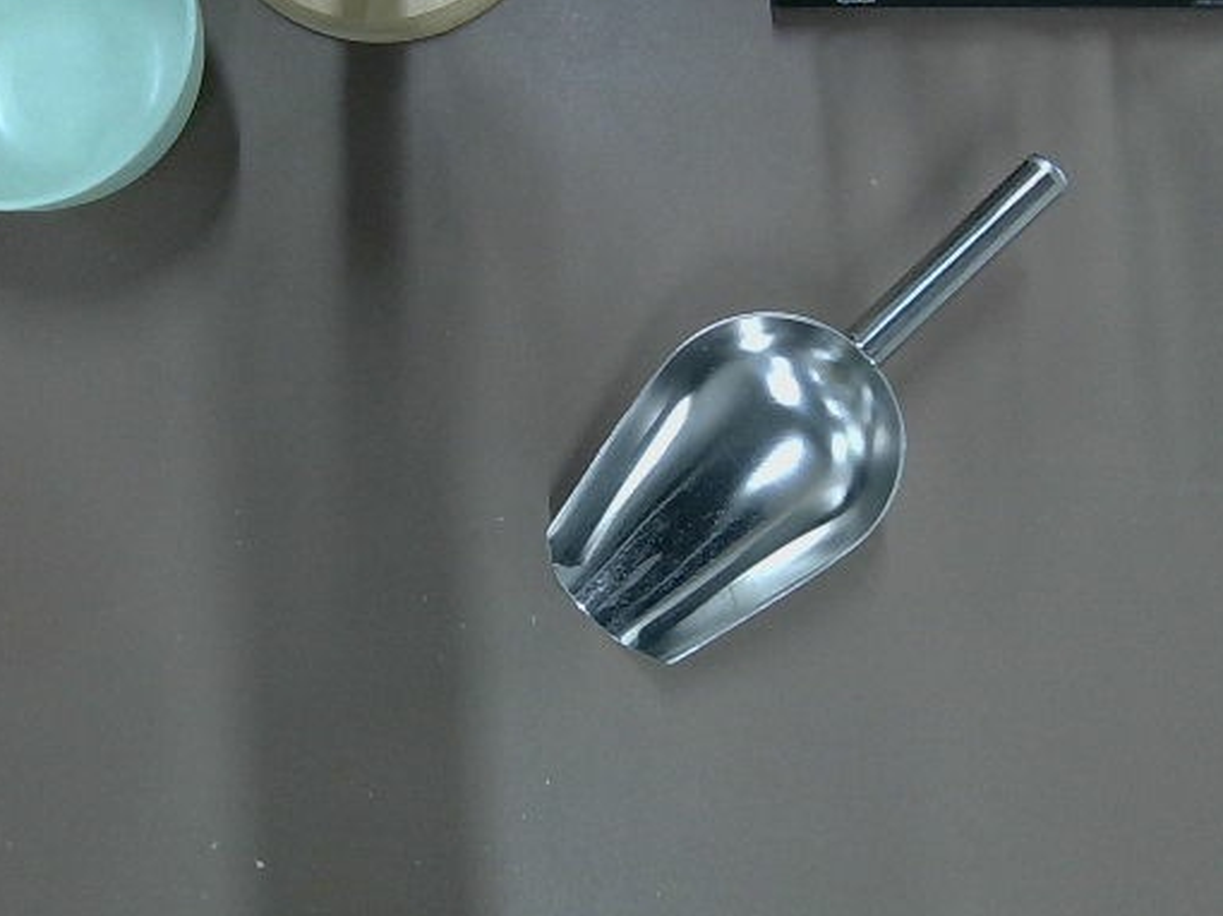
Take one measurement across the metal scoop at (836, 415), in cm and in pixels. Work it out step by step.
True size ~ 8.2 cm
Opposite edges: (768, 312), (891, 498)
Size in pixels = sqrt((891 - 768)**2 + (498 - 312)**2) = 223 px
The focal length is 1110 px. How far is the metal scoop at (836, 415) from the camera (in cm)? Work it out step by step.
Distance = focal length * true size / size in pixels = 1110 * 8.2 / 223 = 40.8 cm
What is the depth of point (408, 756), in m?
0.440
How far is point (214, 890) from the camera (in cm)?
43.8
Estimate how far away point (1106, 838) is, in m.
0.437
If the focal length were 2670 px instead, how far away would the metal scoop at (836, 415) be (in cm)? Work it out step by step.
Distance = focal length * true size / size in pixels = 2670 * 8.2 / 223 = 98.2 cm
